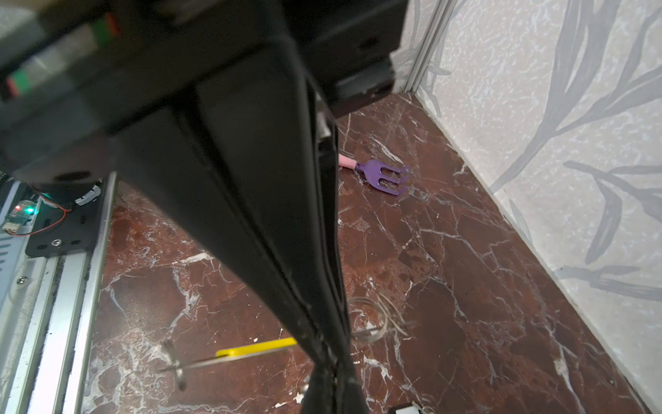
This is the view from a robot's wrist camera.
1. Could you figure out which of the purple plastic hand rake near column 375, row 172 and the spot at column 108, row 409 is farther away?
the purple plastic hand rake near column 375, row 172
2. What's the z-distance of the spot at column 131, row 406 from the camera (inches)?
10.7 inches
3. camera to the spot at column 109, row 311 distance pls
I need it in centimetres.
31.8 centimetres
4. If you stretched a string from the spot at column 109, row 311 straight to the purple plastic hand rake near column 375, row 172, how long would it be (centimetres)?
46.7 centimetres
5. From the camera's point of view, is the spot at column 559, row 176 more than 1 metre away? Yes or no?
no
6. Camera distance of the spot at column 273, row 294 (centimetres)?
6.8 centimetres
